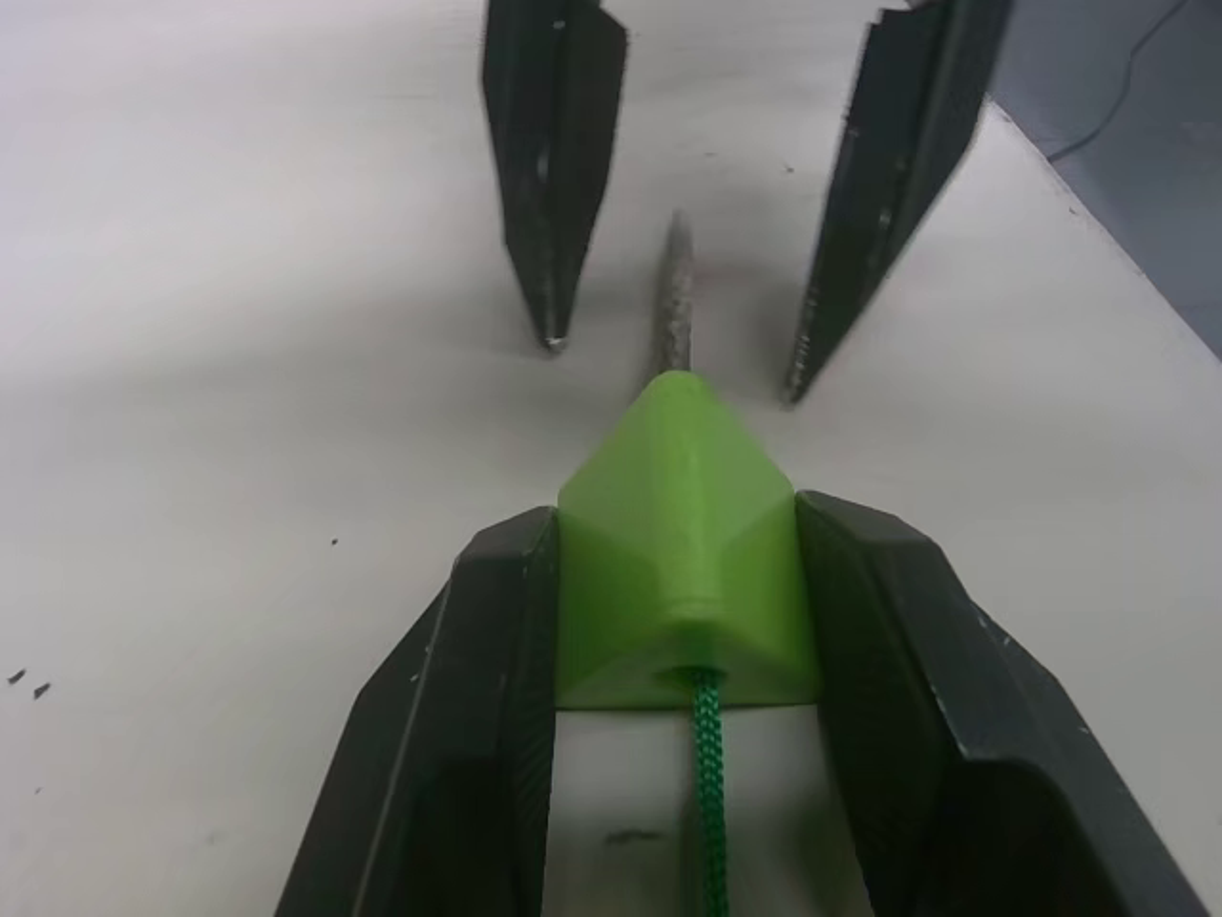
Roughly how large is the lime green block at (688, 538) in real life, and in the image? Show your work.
Real span ≈ 3.8 cm
Opposite edges: (688, 373), (688, 705)
Span in the image = 705 - 373 = 332 px
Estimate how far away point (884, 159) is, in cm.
9.7
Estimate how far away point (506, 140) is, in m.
0.106
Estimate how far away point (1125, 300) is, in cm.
12.9
